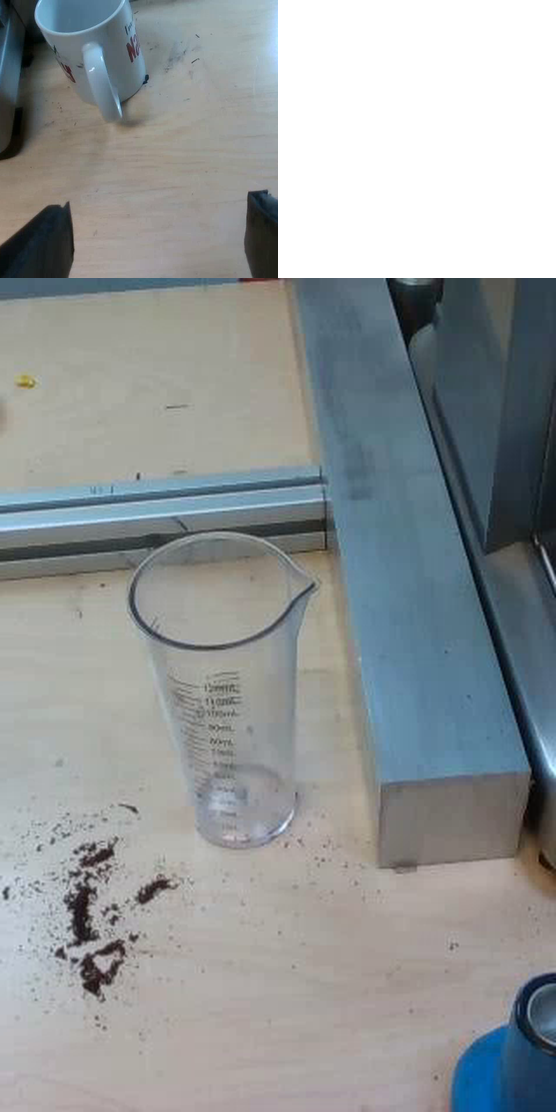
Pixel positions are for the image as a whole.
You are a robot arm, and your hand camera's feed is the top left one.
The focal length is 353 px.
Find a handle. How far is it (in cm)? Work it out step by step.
Location: (103, 84)
Edges: (87, 44), (114, 121)
Span in pixels = sqrt((114 - 87)**2 + (121 - 44)**2) = 82 px
Real span ~ 6.8 cm
Depth = focal length * real span / span in pixels = 353 * 6.8 / 82 = 29.3 cm
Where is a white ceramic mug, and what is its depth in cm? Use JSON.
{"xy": [84, 49], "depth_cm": 29.5}
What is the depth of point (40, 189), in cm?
32.6
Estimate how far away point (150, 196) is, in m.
0.30
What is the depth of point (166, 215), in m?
0.29
